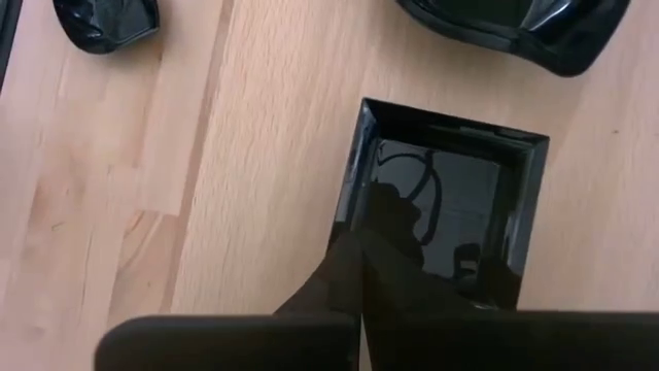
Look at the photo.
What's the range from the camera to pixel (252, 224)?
13 centimetres from the camera.

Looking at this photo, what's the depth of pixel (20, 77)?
Roughly 31 centimetres.

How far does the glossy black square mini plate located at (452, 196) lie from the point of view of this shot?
Its depth is about 12 centimetres.

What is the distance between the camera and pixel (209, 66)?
Approximately 29 centimetres.

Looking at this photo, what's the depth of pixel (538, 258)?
Depth: 12 centimetres.

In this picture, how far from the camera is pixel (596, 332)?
The camera is 3 centimetres from pixel (596, 332).

